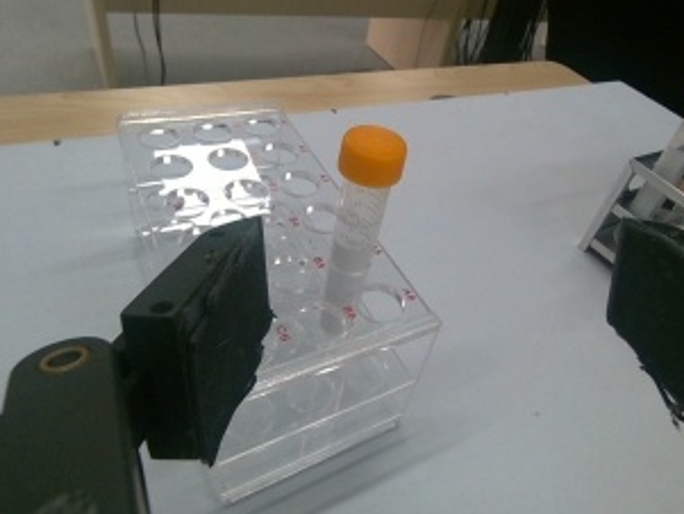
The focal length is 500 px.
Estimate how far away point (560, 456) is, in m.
0.222
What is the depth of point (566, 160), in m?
0.430
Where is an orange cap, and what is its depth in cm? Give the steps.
Location: (373, 144)
Edge pixels: (340, 148), (402, 163)
Size in the image = √((402 - 340)² + (163 - 148)²) = 64 px
Physical size ≈ 2.0 cm
Distance from the camera = focal length · physical size / size in the image = 500 · 2.0 / 64 = 15.6 cm
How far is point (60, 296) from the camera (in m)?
0.231
